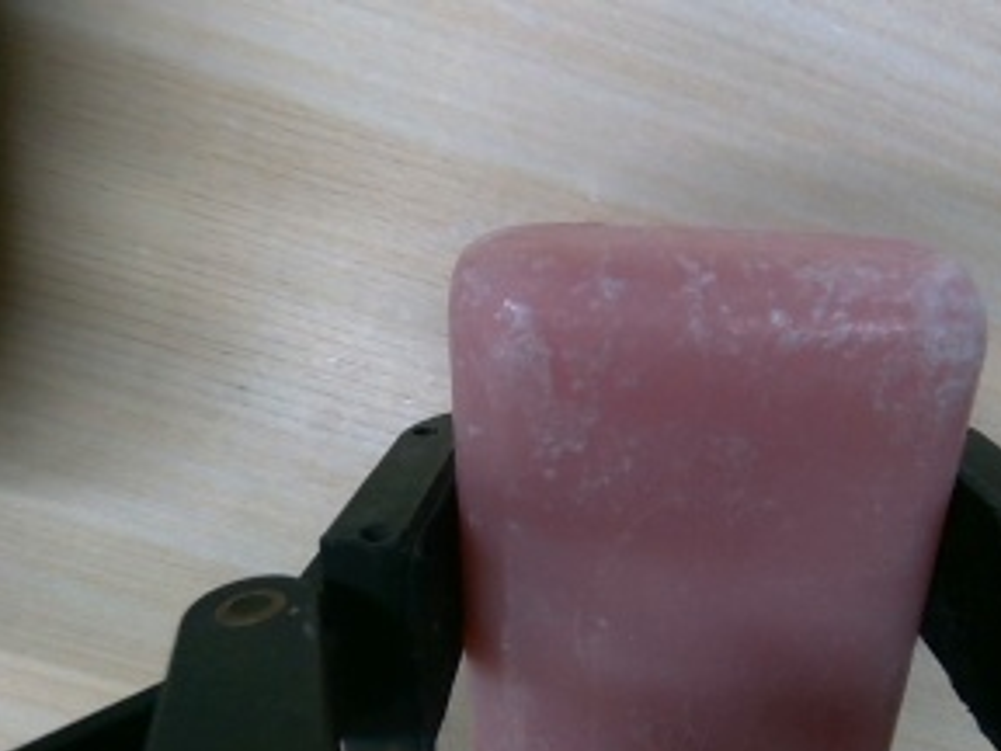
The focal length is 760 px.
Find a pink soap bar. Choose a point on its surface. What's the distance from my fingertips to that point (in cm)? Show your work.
Where the fingertips would meet: pixel (676, 475), depth ≈ 11.2 cm
Pink soap bar: pixel (717, 377), depth ≈ 6.9 cm
Forward = object depth − fingertip depth = 6.9 − 11.2 = -4.3 cm
Right of the fingertips ≈ 0.0 cm
Down from the fingertips ≈ -1.2 cm
Total distance = √(forward² + right² + down²) = √((-4.3)² + 0.0² + (-1.2)²) = 4.5 cm
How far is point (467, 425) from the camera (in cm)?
7.5
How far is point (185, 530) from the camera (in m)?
0.137
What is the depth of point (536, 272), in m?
0.068
